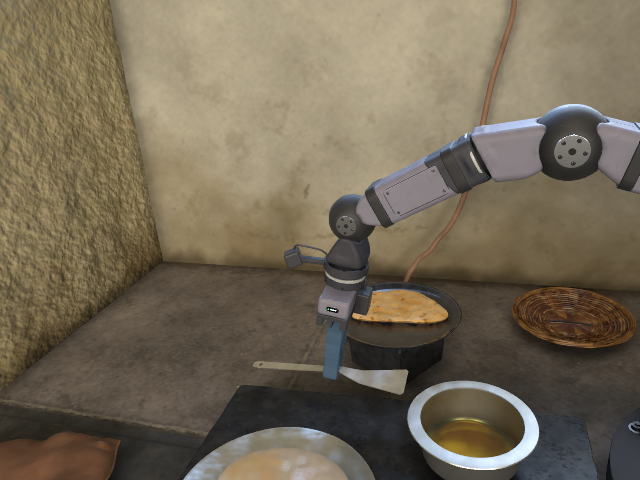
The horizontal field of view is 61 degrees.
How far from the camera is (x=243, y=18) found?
4.622 ft

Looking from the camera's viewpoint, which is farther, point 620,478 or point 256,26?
point 256,26

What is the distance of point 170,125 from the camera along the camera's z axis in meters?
1.592

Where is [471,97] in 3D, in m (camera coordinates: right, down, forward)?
(0.368, -0.347, 1.329)

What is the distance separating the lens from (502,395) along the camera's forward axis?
0.879 m

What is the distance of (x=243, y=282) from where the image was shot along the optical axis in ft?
5.280

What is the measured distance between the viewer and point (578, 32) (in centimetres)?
121.3

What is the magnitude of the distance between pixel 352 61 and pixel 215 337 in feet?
2.519

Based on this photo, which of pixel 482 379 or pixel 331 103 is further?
pixel 331 103

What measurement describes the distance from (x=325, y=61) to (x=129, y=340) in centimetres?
85.8

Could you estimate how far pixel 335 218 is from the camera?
30.82 inches

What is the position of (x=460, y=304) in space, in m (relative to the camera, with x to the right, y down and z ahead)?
(0.361, 0.166, 1.402)

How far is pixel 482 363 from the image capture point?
3.836 ft

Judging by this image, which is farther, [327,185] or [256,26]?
[327,185]

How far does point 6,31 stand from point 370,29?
2.685 ft

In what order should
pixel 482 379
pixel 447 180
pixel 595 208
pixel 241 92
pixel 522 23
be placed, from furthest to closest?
pixel 241 92 → pixel 595 208 → pixel 522 23 → pixel 482 379 → pixel 447 180

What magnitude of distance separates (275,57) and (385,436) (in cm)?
98.1

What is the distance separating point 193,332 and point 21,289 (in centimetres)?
40.3

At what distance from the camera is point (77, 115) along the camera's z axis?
139.5 centimetres

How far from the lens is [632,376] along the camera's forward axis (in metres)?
1.095

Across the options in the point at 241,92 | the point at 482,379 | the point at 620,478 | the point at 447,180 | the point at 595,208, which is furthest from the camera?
the point at 241,92

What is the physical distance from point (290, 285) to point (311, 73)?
58.6cm

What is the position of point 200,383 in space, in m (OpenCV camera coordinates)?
(-0.257, 0.309, 1.177)
